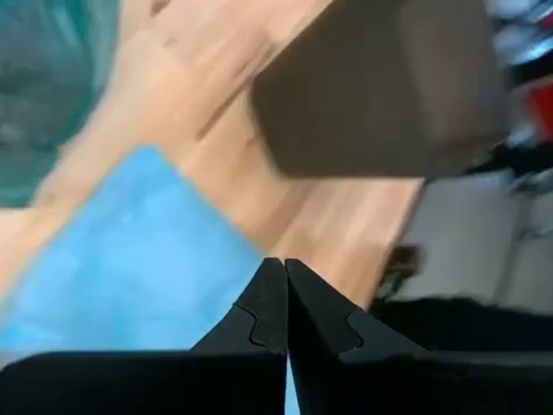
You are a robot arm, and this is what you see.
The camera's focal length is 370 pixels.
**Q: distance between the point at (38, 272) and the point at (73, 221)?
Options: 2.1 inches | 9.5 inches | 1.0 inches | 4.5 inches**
2.1 inches

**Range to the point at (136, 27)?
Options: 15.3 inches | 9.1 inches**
15.3 inches

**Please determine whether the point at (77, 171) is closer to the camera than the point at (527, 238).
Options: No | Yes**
Yes

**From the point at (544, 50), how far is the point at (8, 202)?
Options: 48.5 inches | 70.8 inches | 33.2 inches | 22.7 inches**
33.2 inches

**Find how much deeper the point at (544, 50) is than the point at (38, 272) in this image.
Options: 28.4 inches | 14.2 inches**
14.2 inches

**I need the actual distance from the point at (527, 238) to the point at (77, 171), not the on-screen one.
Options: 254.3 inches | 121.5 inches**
121.5 inches

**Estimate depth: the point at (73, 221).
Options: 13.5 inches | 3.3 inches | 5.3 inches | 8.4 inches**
13.5 inches

